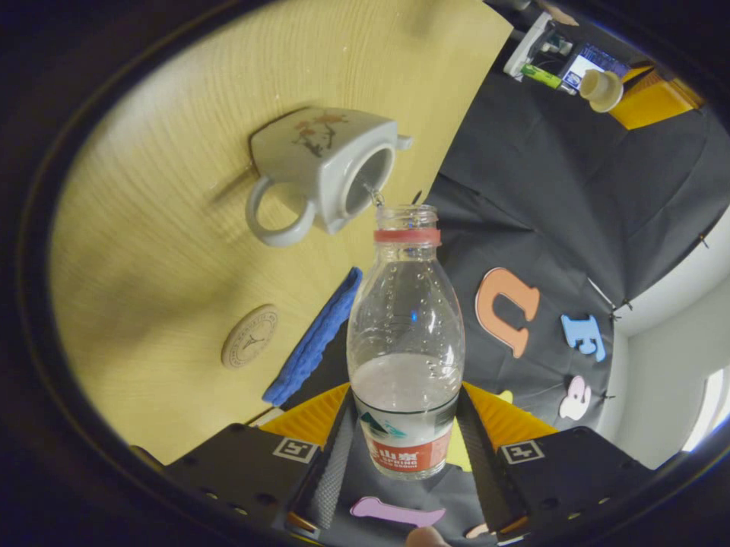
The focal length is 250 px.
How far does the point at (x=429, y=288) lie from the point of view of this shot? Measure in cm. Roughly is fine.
10 centimeters
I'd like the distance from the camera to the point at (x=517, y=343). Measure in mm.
685 millimeters
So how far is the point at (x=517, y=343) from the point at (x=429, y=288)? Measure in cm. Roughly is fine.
81 centimeters
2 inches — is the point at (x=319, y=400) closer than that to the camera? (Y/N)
N
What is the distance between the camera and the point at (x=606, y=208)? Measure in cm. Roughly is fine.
58 centimeters
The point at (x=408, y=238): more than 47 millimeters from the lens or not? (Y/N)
Y
